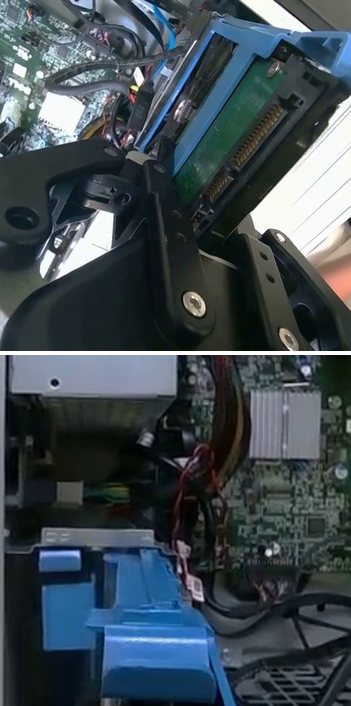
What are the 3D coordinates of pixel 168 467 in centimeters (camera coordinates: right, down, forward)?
(-0.4, -3.1, 29.5)

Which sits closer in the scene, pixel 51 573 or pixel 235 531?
pixel 51 573

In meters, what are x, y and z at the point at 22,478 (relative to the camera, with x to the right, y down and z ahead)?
(-0.063, -0.022, 0.239)

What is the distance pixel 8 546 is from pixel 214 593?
0.598ft

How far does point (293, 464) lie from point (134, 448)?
0.102m

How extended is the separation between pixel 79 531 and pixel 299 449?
0.192 metres

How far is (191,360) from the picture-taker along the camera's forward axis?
0.366 metres

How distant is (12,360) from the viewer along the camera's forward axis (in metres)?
0.213

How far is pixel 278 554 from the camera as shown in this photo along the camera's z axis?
0.385 metres

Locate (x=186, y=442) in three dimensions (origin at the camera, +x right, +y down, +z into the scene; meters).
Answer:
(0.005, -0.050, 0.341)

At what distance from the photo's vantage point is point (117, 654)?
103 mm

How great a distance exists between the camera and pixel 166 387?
22.4 centimetres

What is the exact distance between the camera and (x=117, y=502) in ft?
1.008

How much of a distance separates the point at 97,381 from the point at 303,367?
20.0cm

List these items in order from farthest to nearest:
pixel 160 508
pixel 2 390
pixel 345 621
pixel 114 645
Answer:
1. pixel 345 621
2. pixel 160 508
3. pixel 2 390
4. pixel 114 645

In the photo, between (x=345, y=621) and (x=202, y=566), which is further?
(x=345, y=621)

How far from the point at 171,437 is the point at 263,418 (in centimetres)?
5.9

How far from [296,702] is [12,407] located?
21.5cm

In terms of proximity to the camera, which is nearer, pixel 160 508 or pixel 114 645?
pixel 114 645

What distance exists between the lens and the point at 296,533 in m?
0.387

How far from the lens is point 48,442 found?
259mm

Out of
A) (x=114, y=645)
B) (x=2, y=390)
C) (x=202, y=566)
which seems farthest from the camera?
(x=202, y=566)

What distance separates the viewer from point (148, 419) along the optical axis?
11.31 inches
